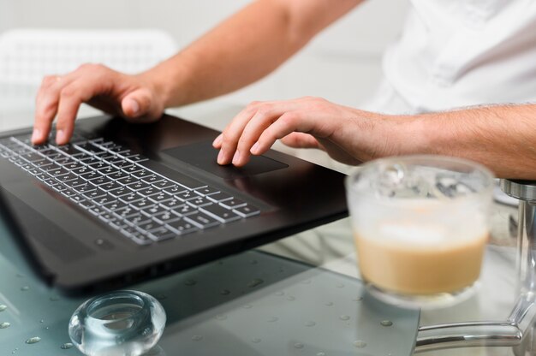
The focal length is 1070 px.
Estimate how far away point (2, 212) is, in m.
0.703
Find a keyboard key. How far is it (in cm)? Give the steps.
Position in the image: (220, 213)
Edges: (201, 207), (239, 218)
Apparent size = sqrt((239 - 201)^2 + (218 - 207)^2) = 40 px
Real size: about 3.1 cm
Depth = focal length * real size / apparent size = 1070 * 3.1 / 40 = 82.9 cm
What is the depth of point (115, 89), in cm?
118.9
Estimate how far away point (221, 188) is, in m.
0.899
